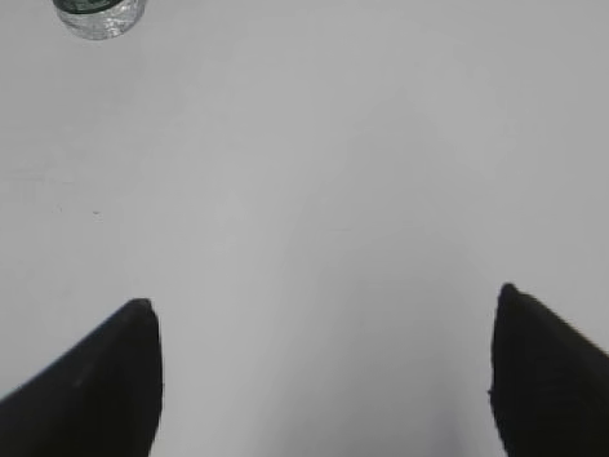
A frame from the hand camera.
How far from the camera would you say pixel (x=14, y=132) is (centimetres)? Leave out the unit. 43.1
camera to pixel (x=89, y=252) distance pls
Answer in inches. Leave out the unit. 14.8
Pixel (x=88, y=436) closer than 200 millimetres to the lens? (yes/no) Yes.
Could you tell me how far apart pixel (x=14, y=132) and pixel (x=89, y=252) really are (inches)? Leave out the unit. 4.6
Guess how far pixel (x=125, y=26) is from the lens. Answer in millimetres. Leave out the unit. 487
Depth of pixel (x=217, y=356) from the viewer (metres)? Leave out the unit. 0.338
